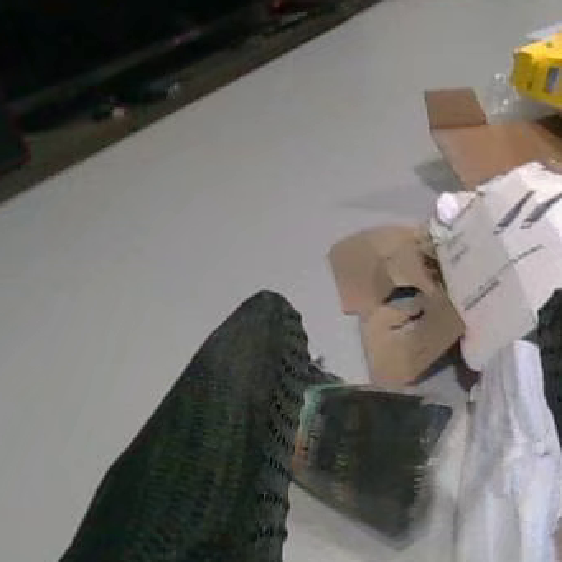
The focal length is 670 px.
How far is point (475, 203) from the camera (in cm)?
35.2
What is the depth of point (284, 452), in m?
0.082
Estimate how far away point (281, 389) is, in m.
0.082
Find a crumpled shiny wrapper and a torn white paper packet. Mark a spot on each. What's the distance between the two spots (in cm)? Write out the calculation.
Crumpled shiny wrapper: at (365, 452), depth ≈ 23.4 cm
Torn white paper packet: at (510, 475), depth ≈ 22.5 cm
Offset across the image ≈ 4.9 cm
Depth offset = 23.4 − 22.5 = 0.9 cm
Total distance = √(offset across the image² + depth offset²) = √(4.9² + 0.9²) = 5.0 cm
